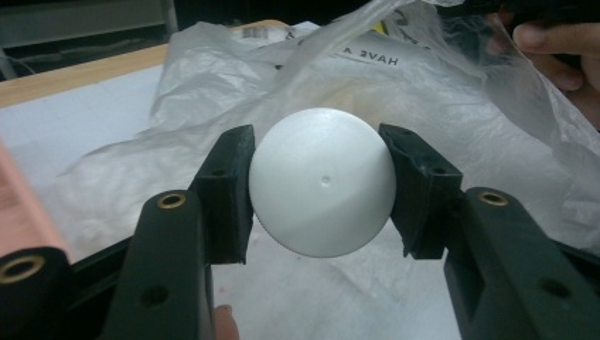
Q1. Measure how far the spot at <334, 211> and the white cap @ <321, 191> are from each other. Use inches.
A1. 0.3 inches

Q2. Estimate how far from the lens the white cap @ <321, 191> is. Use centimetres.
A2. 8.6 centimetres

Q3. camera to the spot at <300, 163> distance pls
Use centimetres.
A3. 8.5 centimetres

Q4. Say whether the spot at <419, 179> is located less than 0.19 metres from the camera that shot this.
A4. yep

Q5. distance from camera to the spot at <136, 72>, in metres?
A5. 0.396 metres

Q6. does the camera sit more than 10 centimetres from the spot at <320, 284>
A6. yep

